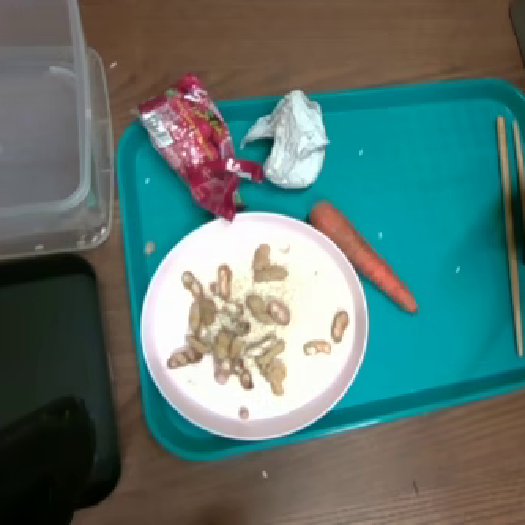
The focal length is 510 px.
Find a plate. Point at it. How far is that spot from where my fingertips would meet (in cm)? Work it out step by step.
Where the fingertips would meet: at (334, 423), depth: about 9.5 cm
Plate: at (322, 290), depth: about 45.3 cm
Ahead = object depth - fingertip depth = 45.3 - 9.5 = 35.8 cm
Right of the fingertips: about -1.5 cm
Down from the fingertips: about 0.9 cm
Straight-line distance = sqrt(ahead^2 + right^2 + down^2) = sqrt(35.8^2 + (-1.5)^2 + 0.9^2) = 35.8 cm
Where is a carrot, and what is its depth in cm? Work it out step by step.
Position in the image: (328, 219)
Opposite edges: (314, 206), (417, 309)
Size in the image = sqrt((417 - 314)^2 + (309 - 206)^2) = 146 px
True size: about 12.9 cm
Depth = focal length * true size / size in the image = 510 * 12.9 / 146 = 45.1 cm
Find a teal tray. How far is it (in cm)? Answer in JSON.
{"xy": [412, 180], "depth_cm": 50.0}
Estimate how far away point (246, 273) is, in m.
0.443
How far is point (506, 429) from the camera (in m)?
0.467
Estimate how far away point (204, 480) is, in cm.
41.3
